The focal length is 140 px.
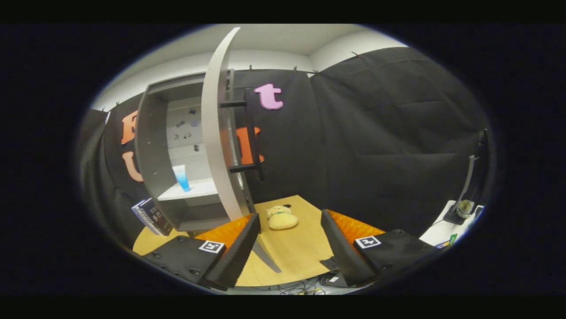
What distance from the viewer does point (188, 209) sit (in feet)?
2.38

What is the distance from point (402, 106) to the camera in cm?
67.2

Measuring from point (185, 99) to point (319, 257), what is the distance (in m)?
1.14

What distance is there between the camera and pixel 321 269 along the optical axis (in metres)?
0.38

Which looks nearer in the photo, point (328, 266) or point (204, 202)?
point (328, 266)

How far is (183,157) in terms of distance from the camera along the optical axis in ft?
2.22

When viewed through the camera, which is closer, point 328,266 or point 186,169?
point 328,266

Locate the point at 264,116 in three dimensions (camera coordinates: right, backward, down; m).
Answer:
(-0.186, -1.176, -0.483)

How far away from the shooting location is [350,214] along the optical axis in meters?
1.14

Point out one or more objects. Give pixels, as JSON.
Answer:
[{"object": "wooden tabletop", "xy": [292, 257]}]

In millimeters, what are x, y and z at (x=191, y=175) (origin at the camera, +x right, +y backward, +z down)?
(-545, -703, 66)

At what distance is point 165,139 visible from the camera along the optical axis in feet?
1.94

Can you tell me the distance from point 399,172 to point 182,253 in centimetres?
110.4

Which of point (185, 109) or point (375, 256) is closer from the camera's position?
point (375, 256)

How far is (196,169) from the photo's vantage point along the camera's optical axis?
716mm

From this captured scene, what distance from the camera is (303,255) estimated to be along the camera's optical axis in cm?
47.1

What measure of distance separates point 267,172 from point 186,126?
0.77 meters

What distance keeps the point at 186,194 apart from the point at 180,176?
0.293 ft
